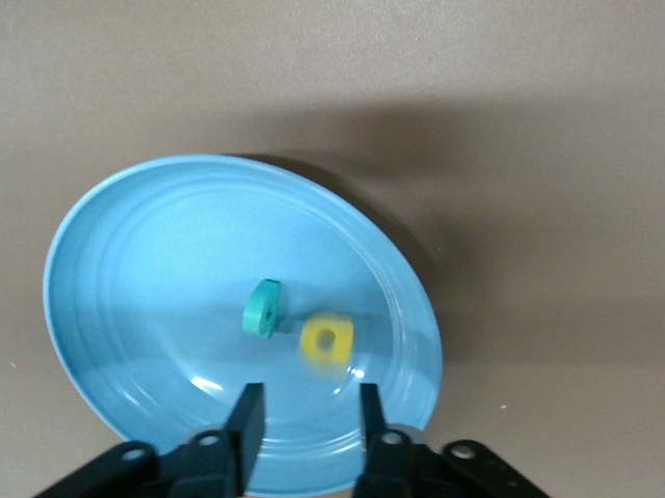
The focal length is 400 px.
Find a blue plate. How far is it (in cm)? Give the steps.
Pixel: (158, 259)
Opposite edges: (54, 236), (434, 405)
Size in the image = √((434 - 54)² + (405 - 236)²) = 416 px
Actual size ≈ 19.1 cm
Depth = focal length · actual size / size in the image = 400 · 19.1 / 416 = 18.4 cm
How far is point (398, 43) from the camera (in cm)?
15.4
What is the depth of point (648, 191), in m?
0.16
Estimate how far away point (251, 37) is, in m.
0.16
